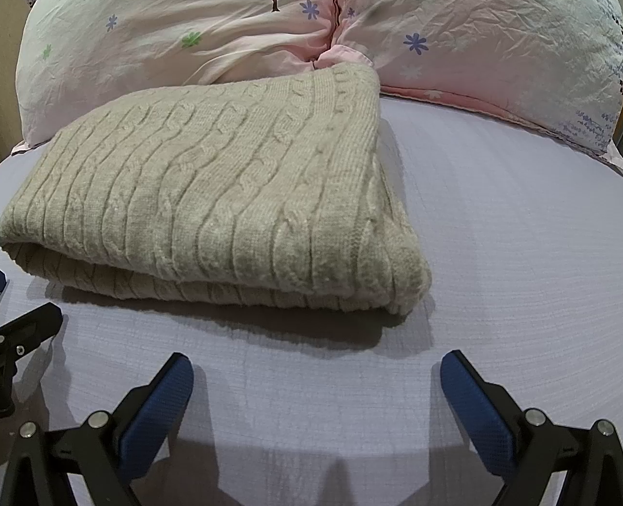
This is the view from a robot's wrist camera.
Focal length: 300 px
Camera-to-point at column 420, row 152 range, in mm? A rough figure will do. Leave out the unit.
214

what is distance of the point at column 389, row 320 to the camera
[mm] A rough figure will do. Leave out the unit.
120

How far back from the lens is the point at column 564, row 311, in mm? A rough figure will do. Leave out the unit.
116

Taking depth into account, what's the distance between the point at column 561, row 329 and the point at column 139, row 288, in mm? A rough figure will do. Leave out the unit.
210

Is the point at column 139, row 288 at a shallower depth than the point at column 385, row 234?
no

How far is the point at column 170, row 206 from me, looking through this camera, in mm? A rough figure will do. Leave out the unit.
99

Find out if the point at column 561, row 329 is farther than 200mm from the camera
no

